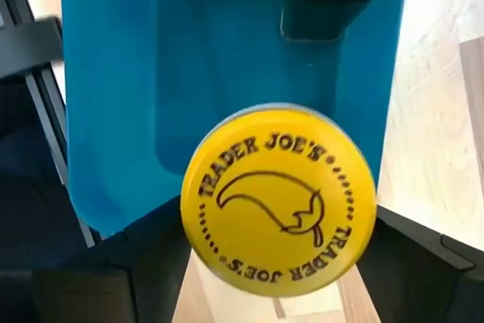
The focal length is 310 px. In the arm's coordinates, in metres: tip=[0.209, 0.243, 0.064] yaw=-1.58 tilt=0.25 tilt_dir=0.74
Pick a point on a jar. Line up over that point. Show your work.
Jar: at (277, 207)
Spot straight below the gripper: (271, 207)
Error right in the picture ≈ 0.004 m
Error up in the picture ≈ 0.012 m
Picture right, in the arm's axes = (cos(yaw), sin(yaw)) = (cos(-1.58), sin(-1.58)) = (-0.009, -1.000)
Picture up, in the arm's axes = (-sin(yaw), cos(yaw)) = (1.000, -0.009)
Move = error right * picture right + error up * picture up = 0.004 * (-0.009, -1.000) + 0.012 * (1.000, -0.009) = (0.012, -0.004) m
Goal = tip + move = (0.209, 0.243) + (0.012, -0.004) = (0.221, 0.239) m
Distance to move = sqrt(0.012^2 + (-0.004)^2) = 0.013 m
Lined up to begin with (within 0.02 m)? 0.013 < 0.02, so yes
